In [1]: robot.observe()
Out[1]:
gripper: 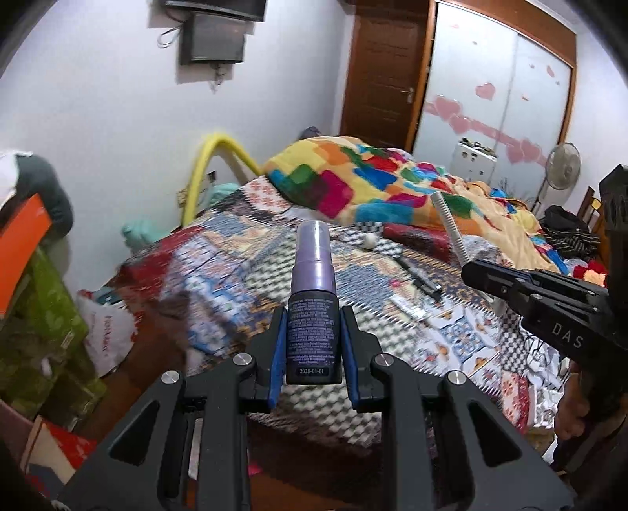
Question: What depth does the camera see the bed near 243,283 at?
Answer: 452 millimeters

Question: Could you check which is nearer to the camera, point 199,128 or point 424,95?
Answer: point 199,128

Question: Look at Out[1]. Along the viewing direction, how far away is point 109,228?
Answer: 791 millimeters

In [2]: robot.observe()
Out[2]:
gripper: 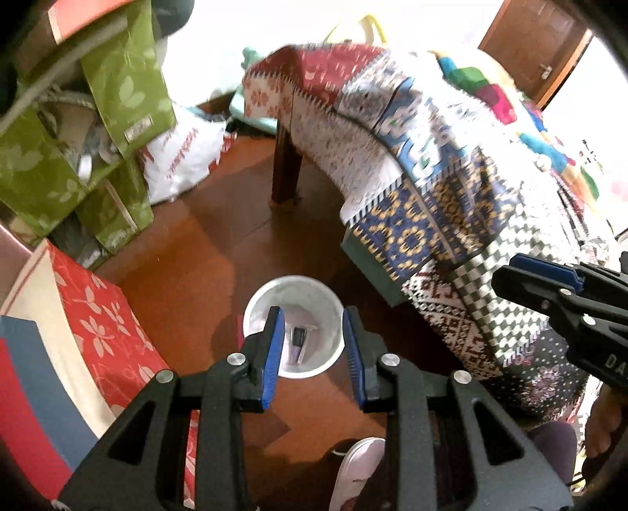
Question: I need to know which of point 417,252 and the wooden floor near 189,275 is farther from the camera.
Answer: the wooden floor near 189,275

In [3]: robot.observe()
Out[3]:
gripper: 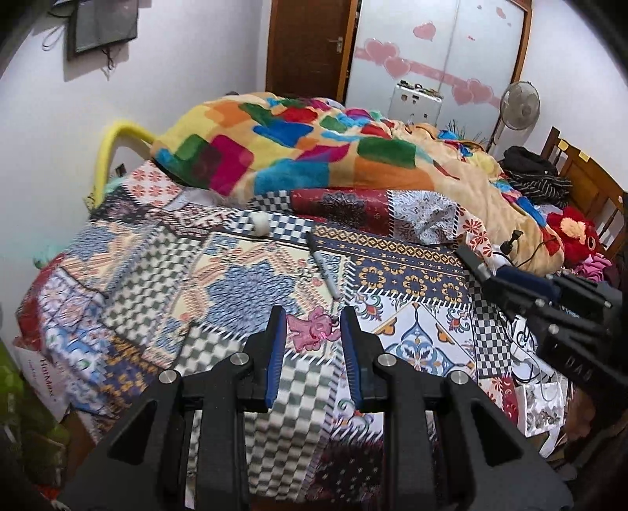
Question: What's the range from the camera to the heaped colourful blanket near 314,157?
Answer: 499 millimeters

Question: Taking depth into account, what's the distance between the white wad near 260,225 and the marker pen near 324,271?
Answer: 126 millimeters

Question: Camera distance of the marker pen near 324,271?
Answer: 355 millimeters

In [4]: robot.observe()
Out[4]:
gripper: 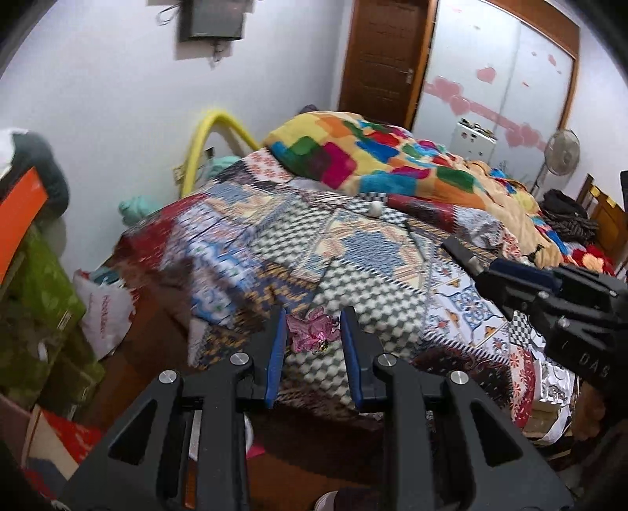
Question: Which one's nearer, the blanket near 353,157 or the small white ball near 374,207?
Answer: the small white ball

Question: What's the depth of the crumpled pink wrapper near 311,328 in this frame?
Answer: 125 millimeters

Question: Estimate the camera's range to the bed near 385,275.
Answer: 438 millimeters

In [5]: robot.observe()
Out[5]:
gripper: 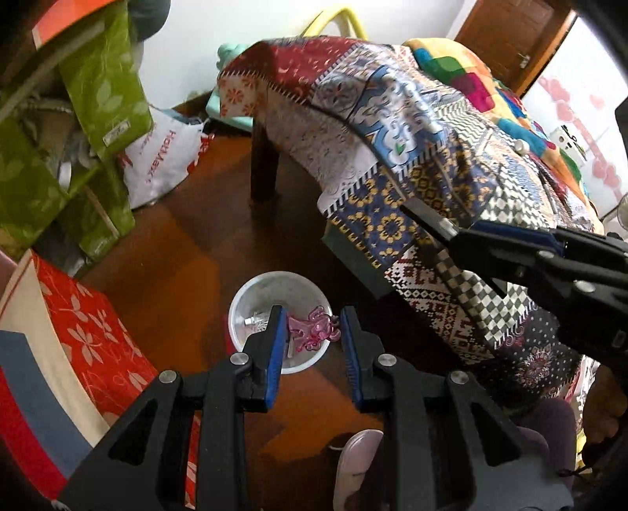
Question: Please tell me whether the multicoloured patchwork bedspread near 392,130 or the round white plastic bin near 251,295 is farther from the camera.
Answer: the round white plastic bin

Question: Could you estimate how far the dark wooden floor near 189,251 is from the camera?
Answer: 605 millimeters

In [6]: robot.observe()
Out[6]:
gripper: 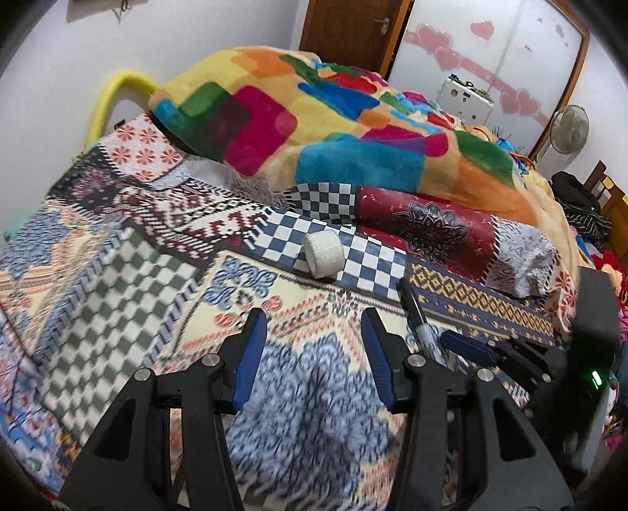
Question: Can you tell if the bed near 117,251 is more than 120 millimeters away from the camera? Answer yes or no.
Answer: yes

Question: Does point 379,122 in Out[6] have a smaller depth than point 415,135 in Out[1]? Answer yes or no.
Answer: yes

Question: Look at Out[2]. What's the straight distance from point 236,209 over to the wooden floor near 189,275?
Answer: 241 millimeters

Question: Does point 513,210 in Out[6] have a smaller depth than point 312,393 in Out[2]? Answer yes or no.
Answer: yes

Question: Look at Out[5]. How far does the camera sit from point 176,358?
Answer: 489 millimeters

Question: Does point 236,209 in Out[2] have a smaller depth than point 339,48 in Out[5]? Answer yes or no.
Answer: no

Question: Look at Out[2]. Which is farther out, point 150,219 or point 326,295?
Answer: point 150,219

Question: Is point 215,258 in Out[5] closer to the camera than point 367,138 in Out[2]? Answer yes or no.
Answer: no

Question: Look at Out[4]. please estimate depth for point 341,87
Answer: 2436 millimeters

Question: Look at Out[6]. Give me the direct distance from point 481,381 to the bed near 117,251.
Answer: 268 millimeters

